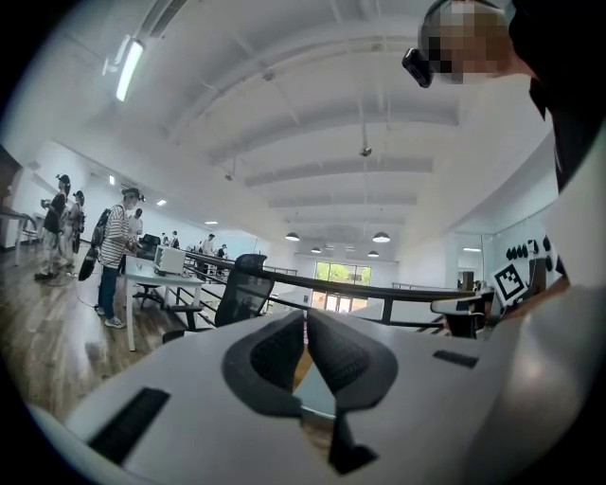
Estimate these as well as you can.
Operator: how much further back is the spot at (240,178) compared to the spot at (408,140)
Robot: approximately 2.17 metres
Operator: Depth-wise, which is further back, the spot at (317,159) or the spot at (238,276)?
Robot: the spot at (317,159)
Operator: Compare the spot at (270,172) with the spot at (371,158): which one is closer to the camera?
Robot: the spot at (371,158)
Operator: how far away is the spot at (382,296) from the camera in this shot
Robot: approximately 0.85 metres
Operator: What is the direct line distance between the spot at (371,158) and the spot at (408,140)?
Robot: approximately 0.92 metres
